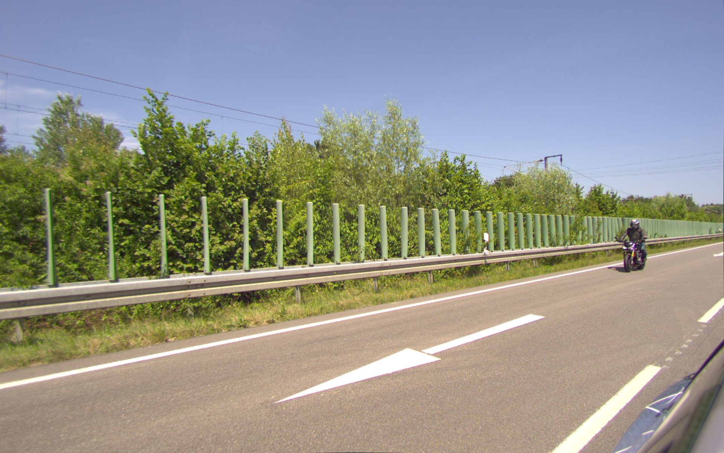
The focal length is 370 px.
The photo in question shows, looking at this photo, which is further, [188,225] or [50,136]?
[50,136]

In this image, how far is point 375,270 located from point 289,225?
2.61m

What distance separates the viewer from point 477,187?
14.1 m

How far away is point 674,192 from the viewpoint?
43.6m

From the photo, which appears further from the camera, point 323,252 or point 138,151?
point 323,252

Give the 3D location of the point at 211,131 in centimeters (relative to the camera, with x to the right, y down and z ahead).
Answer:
(-350, -210, 902)

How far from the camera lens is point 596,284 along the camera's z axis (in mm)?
9375

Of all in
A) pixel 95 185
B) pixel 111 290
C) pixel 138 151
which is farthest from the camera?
pixel 138 151

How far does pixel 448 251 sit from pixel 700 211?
59692 mm

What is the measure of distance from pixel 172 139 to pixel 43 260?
10.8ft

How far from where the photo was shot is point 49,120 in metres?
36.5

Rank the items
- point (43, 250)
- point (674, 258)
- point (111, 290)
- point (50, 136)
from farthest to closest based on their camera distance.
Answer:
point (50, 136), point (674, 258), point (43, 250), point (111, 290)

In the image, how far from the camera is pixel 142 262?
7.50 m

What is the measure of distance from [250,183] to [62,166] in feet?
11.7

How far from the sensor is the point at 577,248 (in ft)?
49.8

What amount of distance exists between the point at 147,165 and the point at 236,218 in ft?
6.83

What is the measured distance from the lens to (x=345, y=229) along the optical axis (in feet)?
35.6

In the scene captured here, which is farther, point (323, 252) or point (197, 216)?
point (323, 252)

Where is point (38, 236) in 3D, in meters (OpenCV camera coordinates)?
(-5.46, 0.24, 6.42)

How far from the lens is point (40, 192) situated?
21.8 feet

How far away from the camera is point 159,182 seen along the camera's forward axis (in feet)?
25.9

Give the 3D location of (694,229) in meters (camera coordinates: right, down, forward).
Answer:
(28.98, 0.62, 32.19)

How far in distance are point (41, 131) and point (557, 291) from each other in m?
44.6
